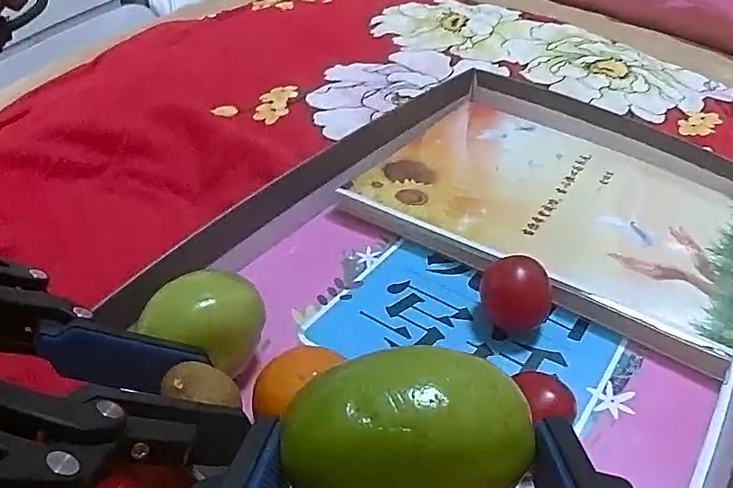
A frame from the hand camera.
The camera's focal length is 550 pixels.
Would panning the wrist camera slightly right bring the red fruit at pixel x=512, y=286 nearer the image centre?
Answer: Yes
Which way does the red fruit at pixel x=512, y=286 travel if it's shoved inward, toward the photo's middle, left or right?
Answer: Left
